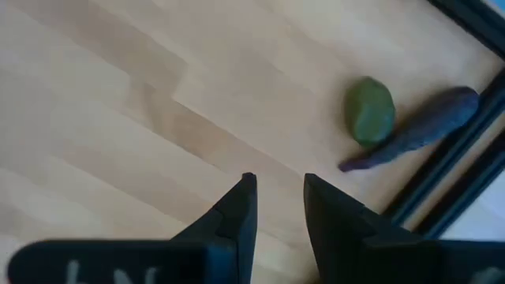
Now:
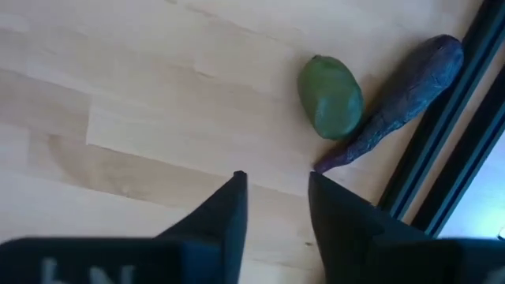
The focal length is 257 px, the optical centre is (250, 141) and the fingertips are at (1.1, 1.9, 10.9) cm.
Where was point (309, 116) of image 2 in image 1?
[347, 122]
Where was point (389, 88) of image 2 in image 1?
[416, 117]
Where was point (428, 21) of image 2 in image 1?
[458, 73]
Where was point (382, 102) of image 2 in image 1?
[409, 125]
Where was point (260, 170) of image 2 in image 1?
[295, 157]
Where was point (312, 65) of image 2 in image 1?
[362, 85]
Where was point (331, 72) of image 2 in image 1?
[377, 91]
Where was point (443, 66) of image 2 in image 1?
[461, 110]
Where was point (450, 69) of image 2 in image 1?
[466, 113]
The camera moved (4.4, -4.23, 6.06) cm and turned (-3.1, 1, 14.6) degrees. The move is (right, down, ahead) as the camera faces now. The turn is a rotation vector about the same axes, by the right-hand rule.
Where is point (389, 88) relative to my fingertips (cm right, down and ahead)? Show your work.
In image 1: (416, 117)
Lens distortion: small
With the camera's turn undone = (416, 117) rotated by (3.1, -1, -14.6) degrees = (398, 63)
Shift in y = 63 - 88 = -25 px
Pixels from centre = 63 - 141 = -78 px
Depth = (focal length * move down - pixels from centre * move ahead) / shift = (257 * (-4.23) - (-78) * 6.06) / (-25) = (-1087.11 - (-472.68)) / (-25) = -614.43 / (-25) = 24.6 cm
Right of the camera = (x - centre x) * depth / focal length = (389 - 250) * 24.6 / 257 = 13.3 cm
Down from the camera = (y - centre y) * depth / focal length = (88 - 141) * 24.6 / 257 = -5.1 cm
Offset = (right, down, depth) - fingertips = (13.3, -5.1, 24.6) - (1.1, 1.9, 10.9) = (12.2, -7.0, 13.7) cm
Would the fingertips close on that exact spot? no
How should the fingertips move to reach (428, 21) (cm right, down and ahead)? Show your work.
In image 1: (458, 73)
Lens distortion: small, but the point shifts too little to triangulate reliably
Depth ≈ 23.4 cm
Right of the camera ≈ 16.5 cm
Down from the camera ≈ -11.1 cm
Offset = (right, down, depth) - fingertips = (16.5, -11.1, 23.4) - (1.1, 1.9, 10.9) = (15.4, -13.0, 12.5) cm
Would the fingertips close on that exact spot? no
